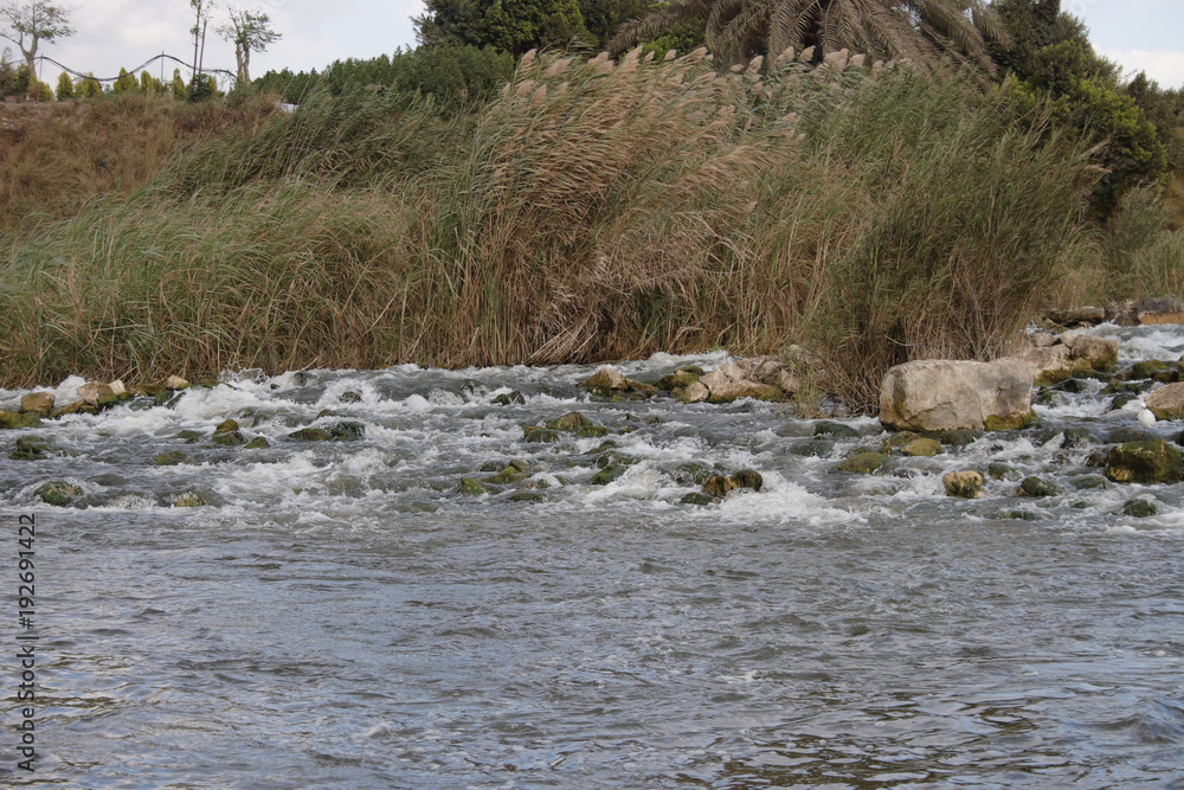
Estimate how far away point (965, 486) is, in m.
10.367
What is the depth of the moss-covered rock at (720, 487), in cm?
1067.2
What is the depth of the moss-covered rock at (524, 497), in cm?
1067.2
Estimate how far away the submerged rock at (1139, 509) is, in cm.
937.1
